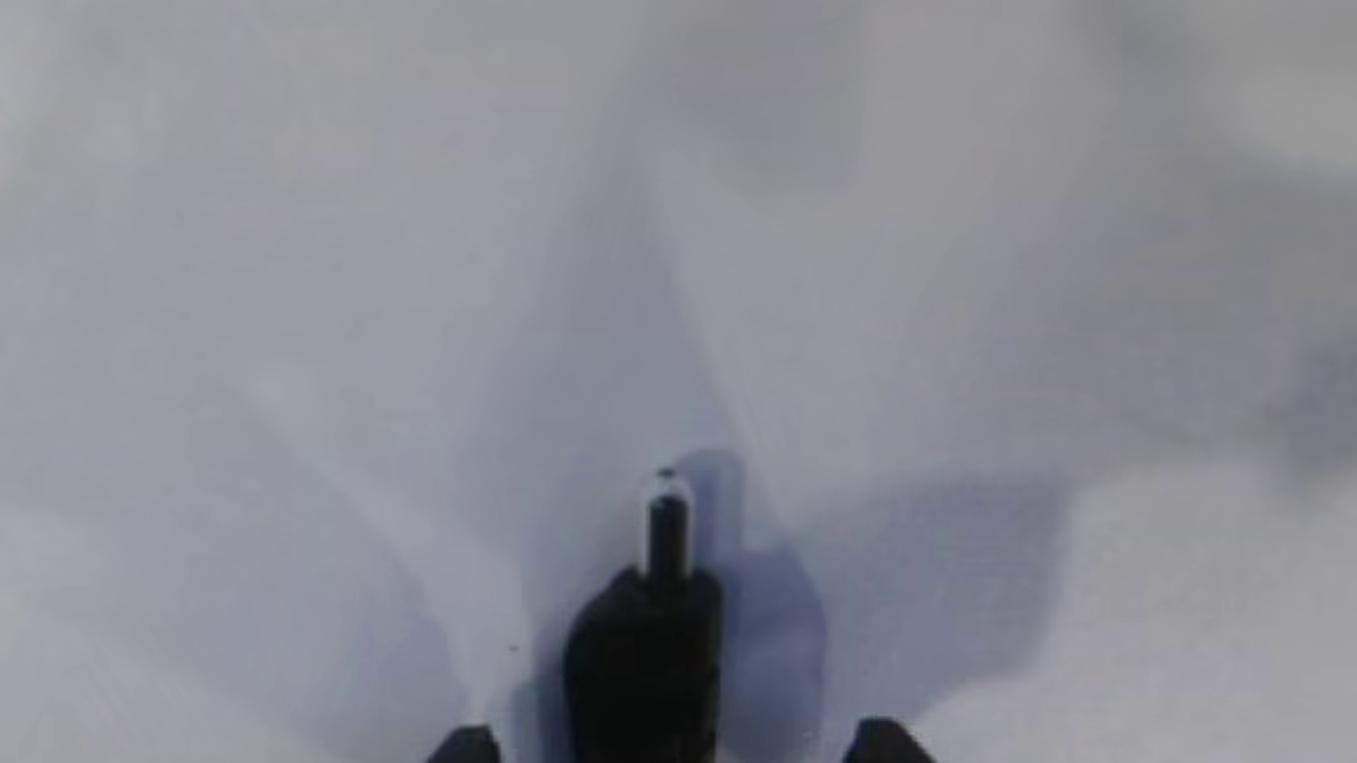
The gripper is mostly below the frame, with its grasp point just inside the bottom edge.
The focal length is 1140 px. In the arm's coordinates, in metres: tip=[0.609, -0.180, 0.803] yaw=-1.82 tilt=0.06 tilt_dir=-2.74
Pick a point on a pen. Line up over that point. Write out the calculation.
Pen: pixel (649, 637)
Where the gripper would land: (663, 757)
Offset right in the image ≈ -0.002 m
Offset up in the image ≈ 0.016 m
Image right, in the arm's axes = (cos(yaw), sin(yaw)) = (cos(-1.82), sin(-1.82)) = (-0.247, -0.969)
Image up, in the arm's axes = (-sin(yaw), cos(yaw)) = (0.969, -0.247)
Move = offset right × image right + offset up × image up = -0.002 × (-0.247, -0.969) + 0.016 × (0.969, -0.247) = (0.016, -0.002) m
Target = tip + move = (0.609, -0.180) + (0.016, -0.002) = (0.625, -0.182) m
Length of the move = √(0.016² + (-0.002)²) = 0.016 m
Lined up before the move (within 0.02 m)? 0.016 < 0.02, so yes
